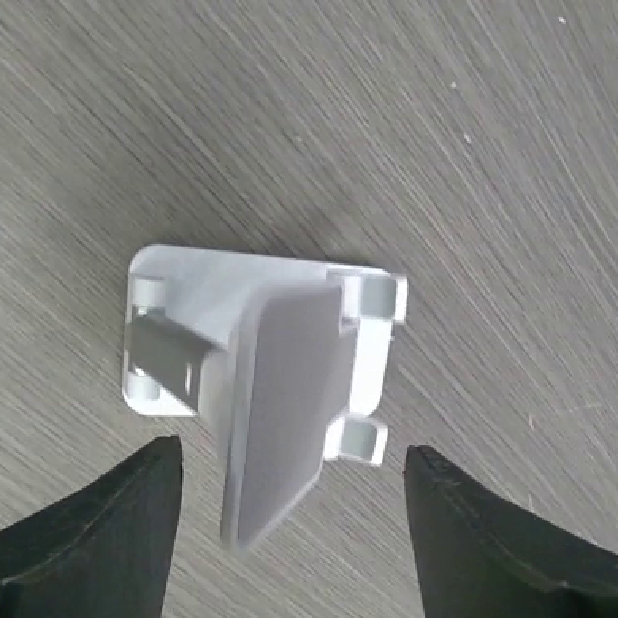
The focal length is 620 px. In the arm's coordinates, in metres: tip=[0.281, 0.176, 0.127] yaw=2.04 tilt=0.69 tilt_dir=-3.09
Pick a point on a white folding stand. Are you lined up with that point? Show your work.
White folding stand: pixel (270, 347)
Going straight down, the gripper lands at: (282, 445)
Error right in the picture ~ -0.004 m
Error up in the picture ~ 0.027 m
Picture right, in the arm's axes = (cos(yaw), sin(yaw)) = (cos(2.04), sin(2.04)) = (-0.452, 0.892)
Picture up, in the arm's axes = (-sin(yaw), cos(yaw)) = (-0.892, -0.452)
Move = error right * picture right + error up * picture up = -0.004 * (-0.452, 0.892) + 0.027 * (-0.892, -0.452) = (-0.022, -0.016) m
New position = tip + move = (0.281, 0.176) + (-0.022, -0.016) = (0.259, 0.160) m
Length of the move = sqrt((-0.022)**2 + (-0.016)**2) = 0.027 m
Lined up (within 0.02 m)? 0.027 >= 0.02, so no
